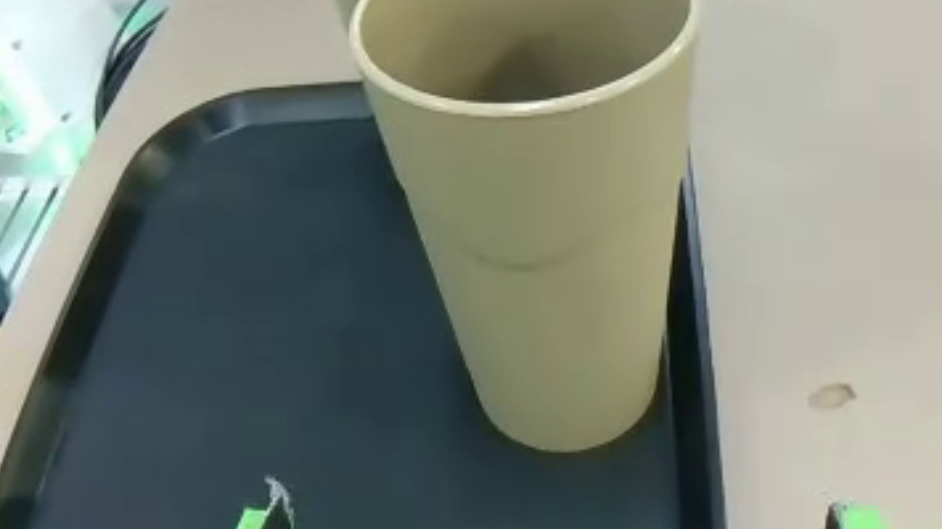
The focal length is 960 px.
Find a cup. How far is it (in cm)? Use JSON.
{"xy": [525, 48], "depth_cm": 27.8}
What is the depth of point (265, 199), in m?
0.423
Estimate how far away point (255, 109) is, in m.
0.457
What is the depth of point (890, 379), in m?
0.333
